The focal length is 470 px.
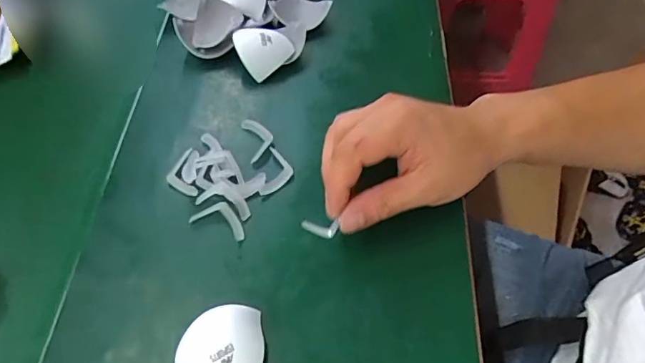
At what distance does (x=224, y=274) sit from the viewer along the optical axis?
35.2 centimetres

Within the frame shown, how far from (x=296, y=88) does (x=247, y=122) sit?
6.4 centimetres

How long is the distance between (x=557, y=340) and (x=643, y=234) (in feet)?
2.873

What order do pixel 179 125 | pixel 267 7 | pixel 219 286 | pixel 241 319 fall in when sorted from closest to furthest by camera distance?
pixel 241 319 < pixel 219 286 < pixel 179 125 < pixel 267 7

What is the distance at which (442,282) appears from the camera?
0.356 metres

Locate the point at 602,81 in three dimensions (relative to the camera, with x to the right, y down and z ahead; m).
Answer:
(0.229, -0.082, 0.398)

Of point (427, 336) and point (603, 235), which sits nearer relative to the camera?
point (427, 336)

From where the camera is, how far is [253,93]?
44.7 centimetres

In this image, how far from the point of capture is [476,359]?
1.053 ft

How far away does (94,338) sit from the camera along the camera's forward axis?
324 mm

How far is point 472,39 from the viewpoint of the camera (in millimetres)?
1452

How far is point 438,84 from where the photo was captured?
49.1cm

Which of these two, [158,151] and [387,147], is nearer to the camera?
[387,147]

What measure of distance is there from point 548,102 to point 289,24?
248mm

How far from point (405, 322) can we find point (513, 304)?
19.0 cm

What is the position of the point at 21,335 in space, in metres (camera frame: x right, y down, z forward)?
(-0.226, 0.115, 0.337)

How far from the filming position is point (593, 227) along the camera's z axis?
1.130 meters

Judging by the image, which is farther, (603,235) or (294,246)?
(603,235)

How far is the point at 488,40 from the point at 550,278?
1163 millimetres

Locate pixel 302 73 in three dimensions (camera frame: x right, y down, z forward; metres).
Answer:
(-0.020, -0.106, 0.459)

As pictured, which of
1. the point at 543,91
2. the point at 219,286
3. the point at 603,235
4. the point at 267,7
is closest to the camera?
the point at 219,286

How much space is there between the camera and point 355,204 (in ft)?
1.091

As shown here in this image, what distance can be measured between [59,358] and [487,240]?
41.5 centimetres
